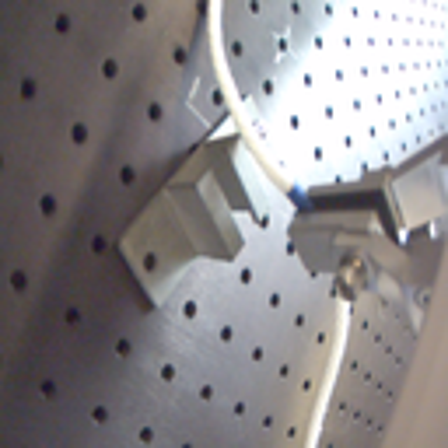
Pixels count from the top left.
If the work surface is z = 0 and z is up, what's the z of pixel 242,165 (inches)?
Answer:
Its height is 1.1 in.
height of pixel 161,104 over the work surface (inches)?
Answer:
It's 0.0 in up.
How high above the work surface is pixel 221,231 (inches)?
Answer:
Its height is 1.1 in.
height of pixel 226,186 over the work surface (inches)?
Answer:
It's 0.7 in up.
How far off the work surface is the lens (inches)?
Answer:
It's 5.6 in up.
